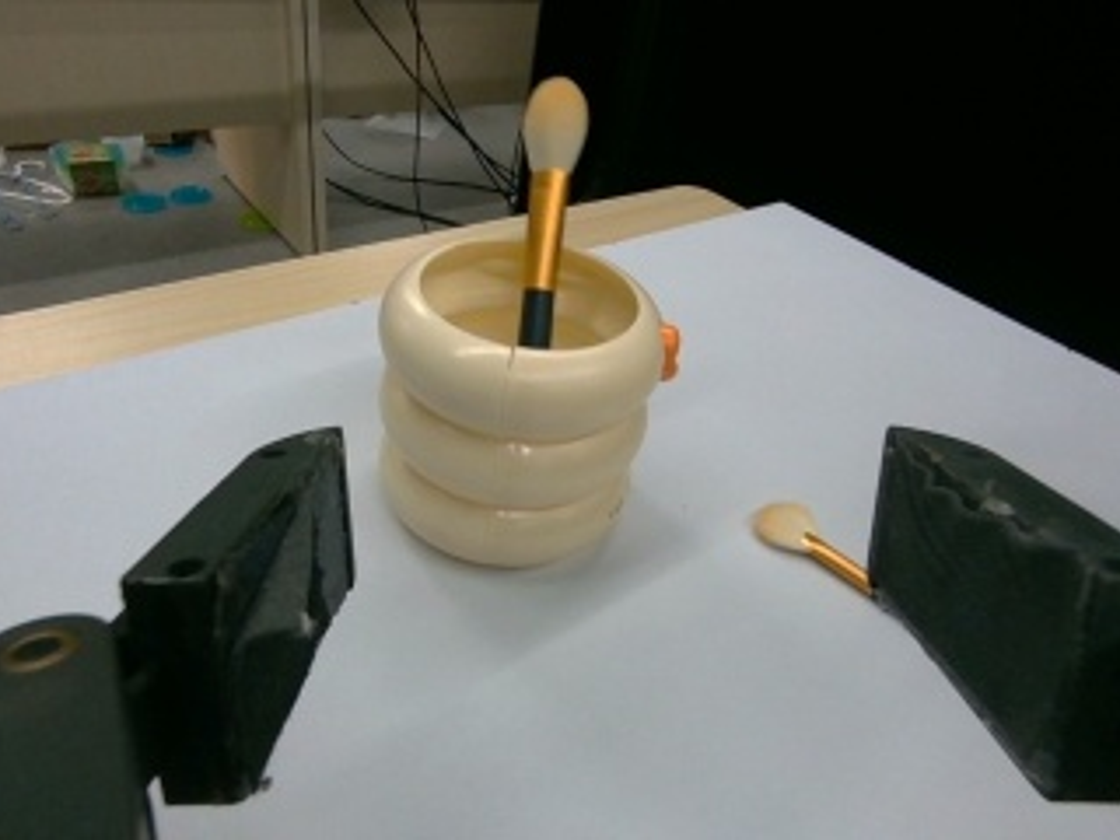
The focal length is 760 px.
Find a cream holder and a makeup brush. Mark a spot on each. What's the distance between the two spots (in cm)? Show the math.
Cream holder: at (512, 421), depth ~ 24.5 cm
Makeup brush: at (554, 120), depth ~ 28.1 cm
Offset across the image ~ 11.2 cm
Depth offset = 28.1 - 24.5 = 3.6 cm
Straight-line distance = sqrt(offset across the image**2 + depth offset**2) = sqrt(11.2**2 + 3.6**2) = 11.8 cm
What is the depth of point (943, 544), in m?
0.08
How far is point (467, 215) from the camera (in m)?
2.09
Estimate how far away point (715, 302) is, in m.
0.49
